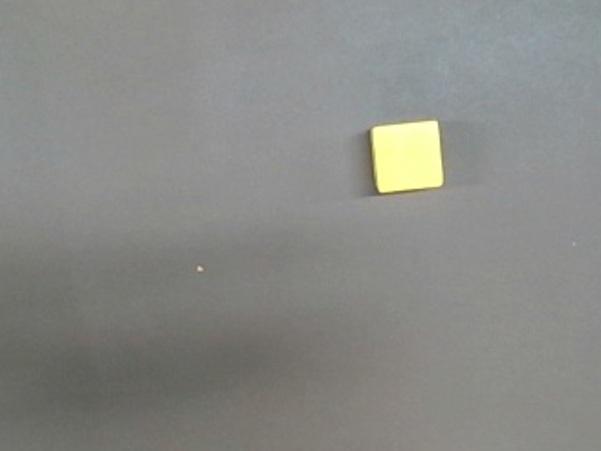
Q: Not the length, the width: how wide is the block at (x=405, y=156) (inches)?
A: 2.1 in
